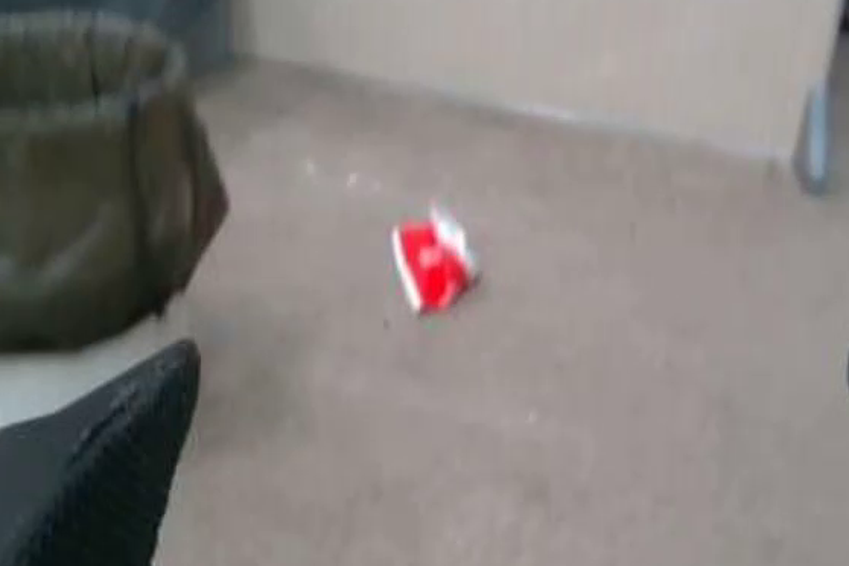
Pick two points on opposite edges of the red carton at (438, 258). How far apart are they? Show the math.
Actual size ≈ 9.7 cm
Edges: (399, 276), (469, 245)
Apparent size = √((469 - 399)² + (276 - 245)²) = 77 px
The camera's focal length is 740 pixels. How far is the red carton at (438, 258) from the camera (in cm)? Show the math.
Distance = focal length · actual size / apparent size = 740 · 9.7 / 77 = 93.2 cm
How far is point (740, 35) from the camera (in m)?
1.40
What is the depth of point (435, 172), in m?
1.27
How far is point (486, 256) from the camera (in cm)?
105.1
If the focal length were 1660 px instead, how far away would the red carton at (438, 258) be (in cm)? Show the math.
Distance = focal length · actual size / apparent size = 1660 · 9.7 / 77 = 209.1 cm
